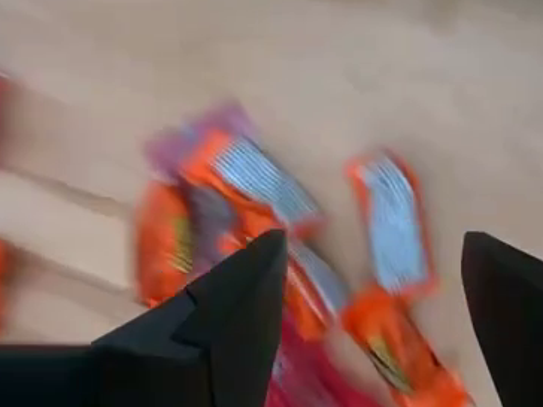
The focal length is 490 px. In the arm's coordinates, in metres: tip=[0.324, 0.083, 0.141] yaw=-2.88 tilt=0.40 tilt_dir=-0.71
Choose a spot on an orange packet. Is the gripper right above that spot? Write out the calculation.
Orange packet: pixel (427, 391)
Spot straight below the gripper: (417, 190)
Gap right in the image: about 0.007 m
Gap up in the image: about -0.093 m
Image right, in the arm's axes = (cos(yaw), sin(yaw)) = (cos(-2.88), sin(-2.88)) = (-0.966, -0.259)
Image up, in the arm's axes = (-sin(yaw), cos(yaw)) = (0.259, -0.966)
Move = gap right * image right + gap up * image up = 0.007 * (-0.966, -0.259) + (-0.093) * (0.259, -0.966) = (-0.031, 0.088) m
Goal = tip + move = (0.324, 0.083) + (-0.031, 0.088) = (0.293, 0.171) m
Distance to move = sqrt((-0.031)^2 + 0.088^2) = 0.093 m
Lined up (within 0.02 m)? 0.093 >= 0.02, so no
